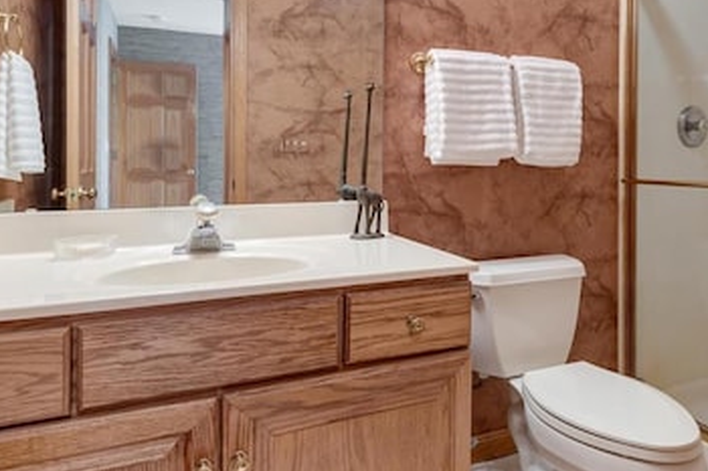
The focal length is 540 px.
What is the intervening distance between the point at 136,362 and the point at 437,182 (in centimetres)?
107

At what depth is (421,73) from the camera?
166 centimetres

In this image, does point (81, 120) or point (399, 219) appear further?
point (399, 219)

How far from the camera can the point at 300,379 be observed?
3.65 feet

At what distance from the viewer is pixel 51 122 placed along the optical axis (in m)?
1.37

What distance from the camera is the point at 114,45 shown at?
137 centimetres

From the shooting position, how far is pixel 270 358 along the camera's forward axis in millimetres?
1078

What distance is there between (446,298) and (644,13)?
1505 millimetres

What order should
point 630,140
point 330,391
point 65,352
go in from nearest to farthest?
point 65,352 < point 330,391 < point 630,140

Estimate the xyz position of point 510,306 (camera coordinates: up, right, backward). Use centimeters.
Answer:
(-20, 47, -163)

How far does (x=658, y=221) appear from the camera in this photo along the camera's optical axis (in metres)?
2.02

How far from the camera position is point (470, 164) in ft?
5.57

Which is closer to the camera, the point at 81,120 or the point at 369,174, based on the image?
the point at 81,120

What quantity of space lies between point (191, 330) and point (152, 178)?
0.59m

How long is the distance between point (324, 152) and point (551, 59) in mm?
875

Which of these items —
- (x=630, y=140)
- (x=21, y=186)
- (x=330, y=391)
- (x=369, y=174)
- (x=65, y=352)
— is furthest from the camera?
(x=630, y=140)

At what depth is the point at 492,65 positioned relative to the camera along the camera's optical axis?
1630 mm

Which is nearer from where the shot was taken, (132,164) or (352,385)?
(352,385)

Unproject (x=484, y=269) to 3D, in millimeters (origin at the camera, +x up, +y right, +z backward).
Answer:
(-97, 398, -1637)

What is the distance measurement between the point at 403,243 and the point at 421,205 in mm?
312

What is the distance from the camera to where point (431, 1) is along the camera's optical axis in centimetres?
165

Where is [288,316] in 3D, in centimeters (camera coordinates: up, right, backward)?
(-15, -12, -108)

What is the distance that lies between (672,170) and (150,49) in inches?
72.6
